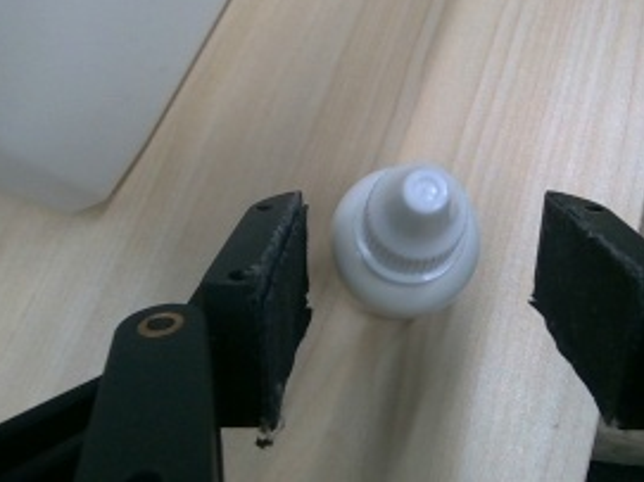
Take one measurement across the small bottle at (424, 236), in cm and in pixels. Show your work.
Real span ≈ 4.0 cm
Edge pixels: (335, 259), (476, 224)
Span in pixels = sqrt((476 - 335)^2 + (259 - 224)^2) = 145 px
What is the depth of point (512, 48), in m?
0.175
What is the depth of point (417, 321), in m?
0.150
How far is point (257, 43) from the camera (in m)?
0.170
